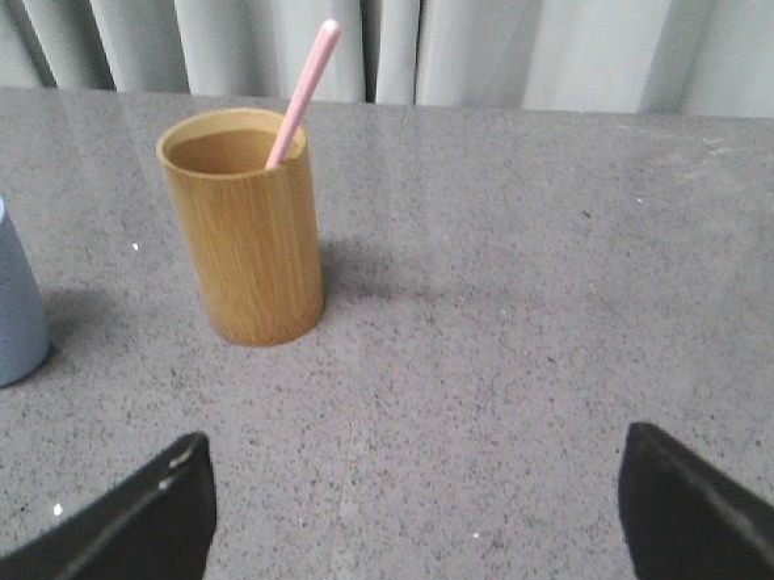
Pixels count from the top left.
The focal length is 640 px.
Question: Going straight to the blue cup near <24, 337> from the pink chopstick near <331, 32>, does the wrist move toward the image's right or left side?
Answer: left

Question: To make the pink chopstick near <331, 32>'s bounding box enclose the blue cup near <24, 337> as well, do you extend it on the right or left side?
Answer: left

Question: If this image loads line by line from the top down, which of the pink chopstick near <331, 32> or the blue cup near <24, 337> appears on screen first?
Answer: the pink chopstick

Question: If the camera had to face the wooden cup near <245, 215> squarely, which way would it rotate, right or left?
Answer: left

